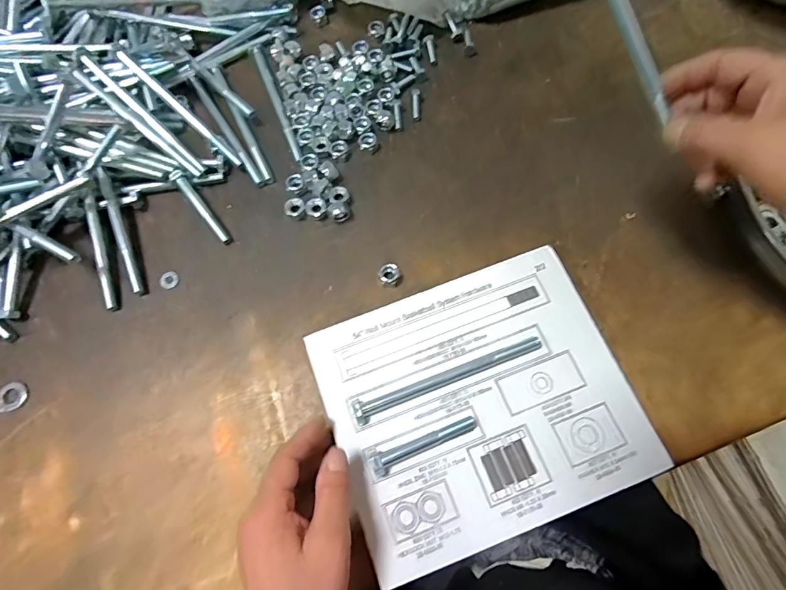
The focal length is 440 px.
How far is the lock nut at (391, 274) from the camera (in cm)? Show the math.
Endpoints: (377, 274), (402, 274)
Actual size ≈ 2.2 cm
Size in the image = 402 − 377 = 25 px
Depth = focal length × actual size ÷ size in the image = 440 × 2.2 ÷ 25 = 38.7 cm
